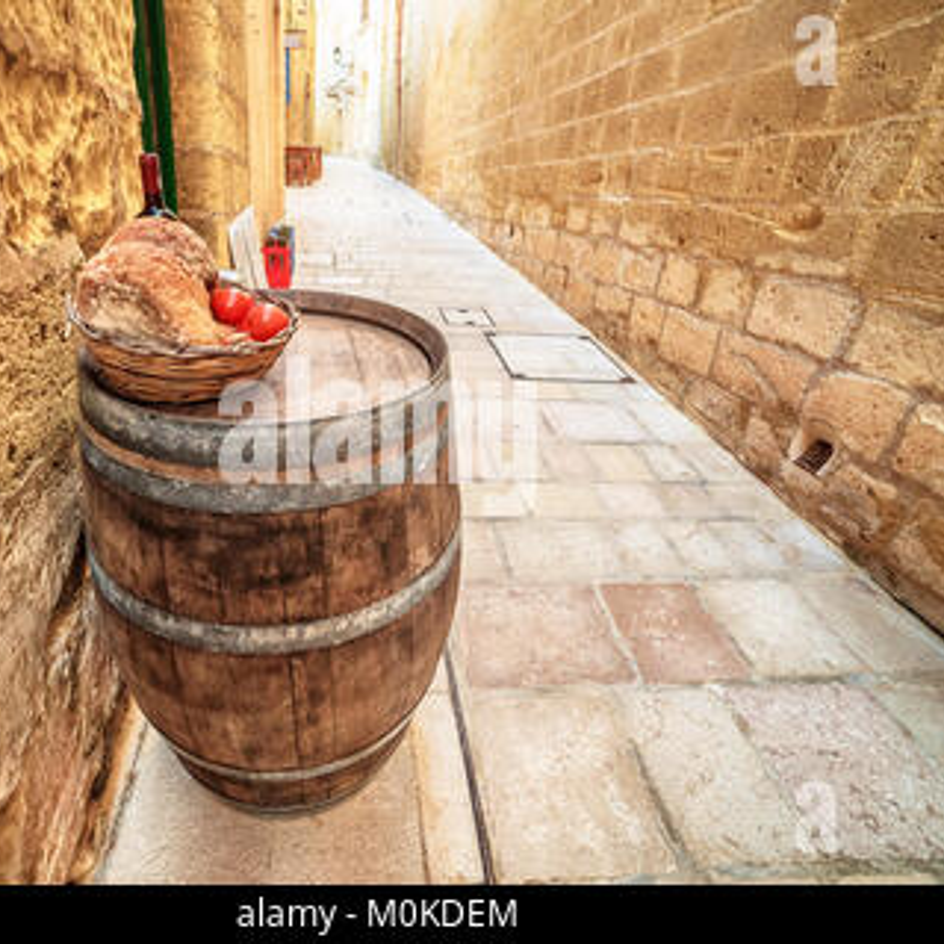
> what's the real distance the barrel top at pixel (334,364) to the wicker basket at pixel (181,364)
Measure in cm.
Roughly 32.7cm.
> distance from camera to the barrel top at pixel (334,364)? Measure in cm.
Roughly 119.0cm.
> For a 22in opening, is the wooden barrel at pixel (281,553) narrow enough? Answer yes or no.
No.
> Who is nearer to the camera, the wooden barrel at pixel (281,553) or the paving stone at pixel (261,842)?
The wooden barrel.
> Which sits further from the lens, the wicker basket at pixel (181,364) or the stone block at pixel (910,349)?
The stone block.
